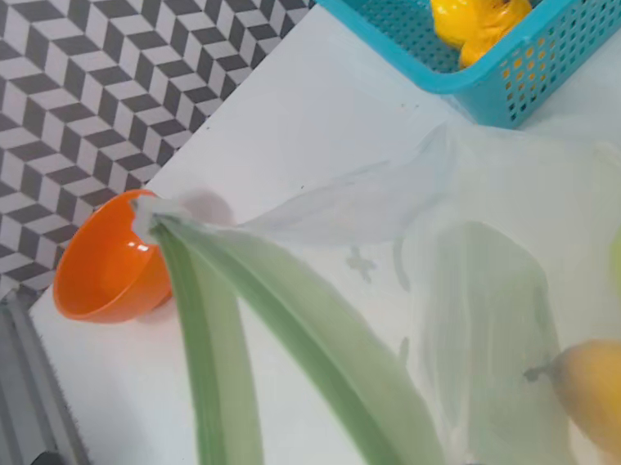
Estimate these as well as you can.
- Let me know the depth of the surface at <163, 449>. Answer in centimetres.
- 44.0 cm
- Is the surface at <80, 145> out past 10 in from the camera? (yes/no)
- Yes
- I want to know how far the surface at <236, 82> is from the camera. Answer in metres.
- 0.652 m
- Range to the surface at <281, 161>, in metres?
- 0.531 m
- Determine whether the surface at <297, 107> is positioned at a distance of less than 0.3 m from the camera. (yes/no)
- No
